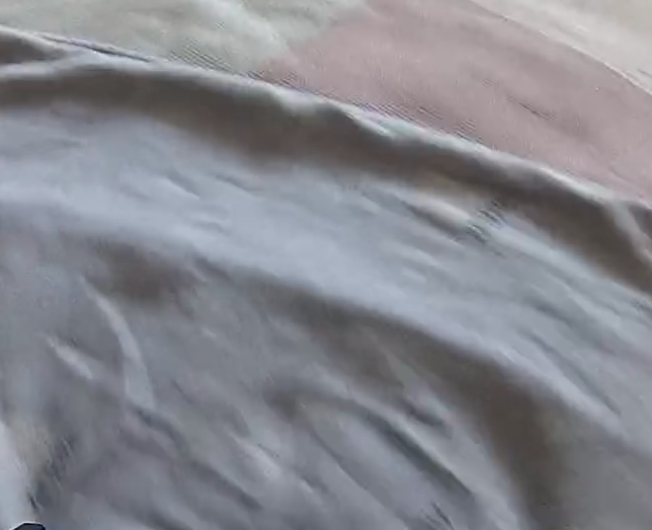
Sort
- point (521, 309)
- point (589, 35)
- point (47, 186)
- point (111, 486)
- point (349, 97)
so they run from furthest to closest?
point (589, 35)
point (349, 97)
point (47, 186)
point (521, 309)
point (111, 486)

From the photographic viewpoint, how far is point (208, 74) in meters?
0.227

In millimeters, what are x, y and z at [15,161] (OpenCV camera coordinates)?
(-91, -32, 208)

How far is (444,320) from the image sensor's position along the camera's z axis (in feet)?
0.571

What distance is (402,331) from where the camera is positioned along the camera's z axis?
17.1 centimetres

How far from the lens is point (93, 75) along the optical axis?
0.227 metres

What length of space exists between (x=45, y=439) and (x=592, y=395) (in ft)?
0.413

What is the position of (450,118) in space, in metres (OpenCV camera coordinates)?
(0.039, -0.046, 0.232)

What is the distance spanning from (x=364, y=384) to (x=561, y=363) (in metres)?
0.048

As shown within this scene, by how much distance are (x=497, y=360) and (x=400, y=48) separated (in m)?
0.129

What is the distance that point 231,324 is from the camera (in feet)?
0.568

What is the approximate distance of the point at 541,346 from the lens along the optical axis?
17.3 centimetres

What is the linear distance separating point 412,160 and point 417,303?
5.0cm

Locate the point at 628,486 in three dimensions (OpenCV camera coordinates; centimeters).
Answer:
(6.8, 4.8, 15.5)

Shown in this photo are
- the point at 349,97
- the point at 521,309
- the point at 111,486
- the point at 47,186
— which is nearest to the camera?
the point at 111,486

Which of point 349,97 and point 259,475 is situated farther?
point 349,97

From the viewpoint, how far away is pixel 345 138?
0.693 feet

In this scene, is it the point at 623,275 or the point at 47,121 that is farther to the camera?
the point at 47,121

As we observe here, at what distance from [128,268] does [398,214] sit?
0.071 metres

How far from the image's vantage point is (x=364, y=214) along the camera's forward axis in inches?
7.79

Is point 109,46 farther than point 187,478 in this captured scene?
Yes

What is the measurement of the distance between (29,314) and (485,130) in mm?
144

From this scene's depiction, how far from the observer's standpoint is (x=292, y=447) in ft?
0.516
